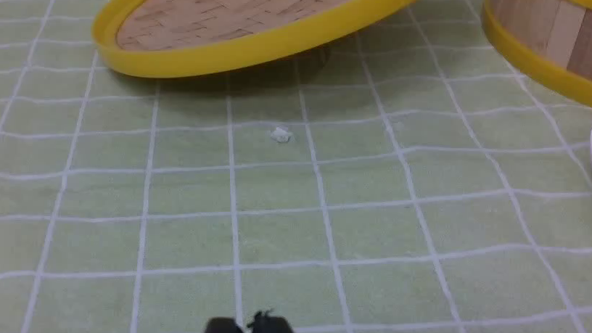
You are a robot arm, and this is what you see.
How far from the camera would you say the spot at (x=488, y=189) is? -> 36.4 centimeters.
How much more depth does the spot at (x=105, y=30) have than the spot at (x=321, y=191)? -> 10.5 centimeters.
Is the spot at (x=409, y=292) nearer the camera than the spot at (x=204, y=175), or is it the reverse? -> The spot at (x=409, y=292).
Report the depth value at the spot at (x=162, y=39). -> 46.2 centimeters.
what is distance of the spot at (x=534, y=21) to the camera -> 43.6 centimeters.
